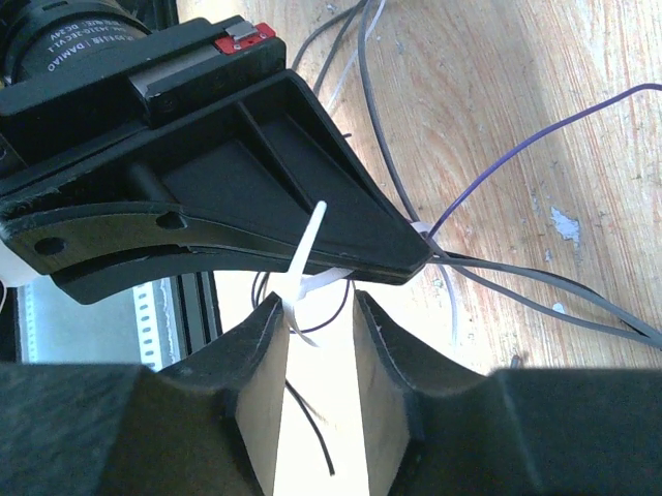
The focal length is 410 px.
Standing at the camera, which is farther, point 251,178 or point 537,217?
point 537,217

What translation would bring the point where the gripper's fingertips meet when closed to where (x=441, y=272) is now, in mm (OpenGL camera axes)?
(60, 7, -56)

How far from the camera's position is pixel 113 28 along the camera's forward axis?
137 millimetres

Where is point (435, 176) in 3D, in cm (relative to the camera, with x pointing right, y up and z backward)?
(5.2, 3.8, -20.7)

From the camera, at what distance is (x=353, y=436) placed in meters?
0.24

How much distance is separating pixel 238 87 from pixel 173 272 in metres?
0.07

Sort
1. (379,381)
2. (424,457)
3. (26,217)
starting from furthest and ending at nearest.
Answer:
1. (26,217)
2. (379,381)
3. (424,457)

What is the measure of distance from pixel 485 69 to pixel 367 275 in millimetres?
124

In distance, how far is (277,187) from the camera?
13.2 centimetres

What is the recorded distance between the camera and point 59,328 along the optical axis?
53.0cm

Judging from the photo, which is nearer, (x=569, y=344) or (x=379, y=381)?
(x=379, y=381)

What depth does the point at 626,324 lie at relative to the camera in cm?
15.6

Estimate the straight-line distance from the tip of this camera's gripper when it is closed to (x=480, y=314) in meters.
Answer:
0.09

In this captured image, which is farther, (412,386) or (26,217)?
(26,217)

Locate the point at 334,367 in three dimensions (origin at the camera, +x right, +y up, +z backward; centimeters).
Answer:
(0.1, -7.2, -24.8)

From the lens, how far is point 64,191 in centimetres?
10.5

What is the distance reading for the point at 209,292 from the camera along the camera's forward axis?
1.068 feet

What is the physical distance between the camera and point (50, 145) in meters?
0.11

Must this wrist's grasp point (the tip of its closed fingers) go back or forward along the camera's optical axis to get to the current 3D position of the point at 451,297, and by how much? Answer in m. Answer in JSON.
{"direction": "forward", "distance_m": 0.052}

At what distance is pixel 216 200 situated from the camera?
0.12 m

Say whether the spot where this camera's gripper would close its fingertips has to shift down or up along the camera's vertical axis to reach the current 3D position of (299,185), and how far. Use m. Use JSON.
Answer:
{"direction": "up", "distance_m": 0.039}

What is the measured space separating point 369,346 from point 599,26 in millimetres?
166

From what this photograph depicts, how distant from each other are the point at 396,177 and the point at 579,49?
9.7cm

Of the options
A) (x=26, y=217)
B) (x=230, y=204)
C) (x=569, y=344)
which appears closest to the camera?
(x=26, y=217)

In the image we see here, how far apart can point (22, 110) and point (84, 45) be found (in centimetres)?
4.1

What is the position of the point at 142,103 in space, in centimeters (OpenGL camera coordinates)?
(-5.4, 4.1, -11.4)

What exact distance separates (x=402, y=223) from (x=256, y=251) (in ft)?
0.16
